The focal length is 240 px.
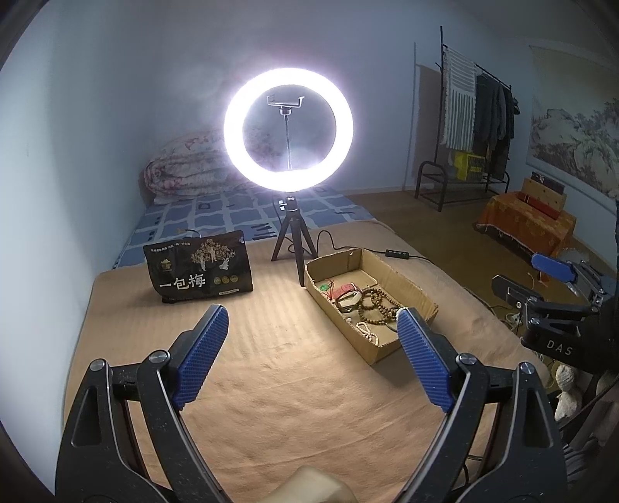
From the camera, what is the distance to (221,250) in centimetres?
48.3

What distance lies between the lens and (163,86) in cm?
102.5

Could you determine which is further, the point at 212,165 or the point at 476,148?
the point at 476,148

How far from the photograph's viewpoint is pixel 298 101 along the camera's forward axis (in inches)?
15.84

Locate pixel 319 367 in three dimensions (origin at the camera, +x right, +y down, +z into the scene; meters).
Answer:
(0.016, 0.208, 0.366)

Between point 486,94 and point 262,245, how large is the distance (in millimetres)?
2402

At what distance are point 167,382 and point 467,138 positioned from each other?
247.5 cm

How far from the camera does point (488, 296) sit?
91.8 cm

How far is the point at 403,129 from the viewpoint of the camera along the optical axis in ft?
6.309

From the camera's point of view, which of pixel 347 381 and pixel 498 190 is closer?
pixel 347 381

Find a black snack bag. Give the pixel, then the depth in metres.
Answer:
(199, 268), 0.479 metres

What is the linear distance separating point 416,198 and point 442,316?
1839 millimetres

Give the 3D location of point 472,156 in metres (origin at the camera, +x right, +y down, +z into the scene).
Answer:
(1.557, -0.839, 1.786)

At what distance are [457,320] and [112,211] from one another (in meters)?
1.125

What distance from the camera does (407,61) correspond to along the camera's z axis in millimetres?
1567

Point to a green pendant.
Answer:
[323,287]

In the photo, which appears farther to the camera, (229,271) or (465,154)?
(465,154)

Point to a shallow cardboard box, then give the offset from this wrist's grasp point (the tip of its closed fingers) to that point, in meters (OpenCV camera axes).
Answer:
(385, 268), offset (0.172, 0.020, 0.394)

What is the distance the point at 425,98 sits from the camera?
182.1 centimetres

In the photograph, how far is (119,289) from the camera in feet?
1.599
